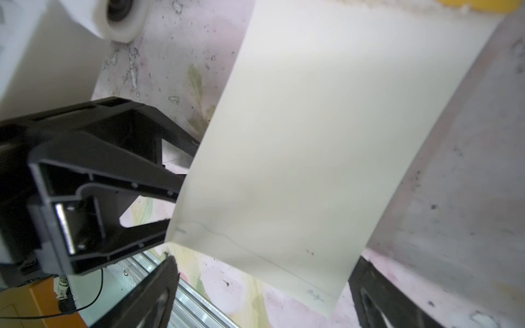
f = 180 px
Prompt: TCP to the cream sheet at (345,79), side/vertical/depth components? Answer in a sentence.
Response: In the end effector's own frame, reaching the cream sheet takes a move of 4.0cm to the right, 8.1cm up and 3.2cm forward.

